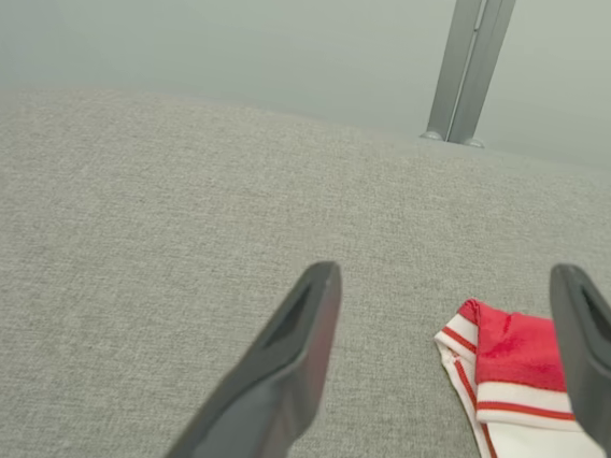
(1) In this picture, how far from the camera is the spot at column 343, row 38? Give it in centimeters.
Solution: 71.0 cm.
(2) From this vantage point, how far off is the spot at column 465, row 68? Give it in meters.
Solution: 0.704 m.
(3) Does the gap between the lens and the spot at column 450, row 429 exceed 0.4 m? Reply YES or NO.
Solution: NO.
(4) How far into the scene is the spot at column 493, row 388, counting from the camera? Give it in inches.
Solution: 8.3 in.
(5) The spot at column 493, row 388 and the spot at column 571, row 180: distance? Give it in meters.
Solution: 0.277 m.
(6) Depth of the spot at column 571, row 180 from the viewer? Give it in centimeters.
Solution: 41.7 cm.
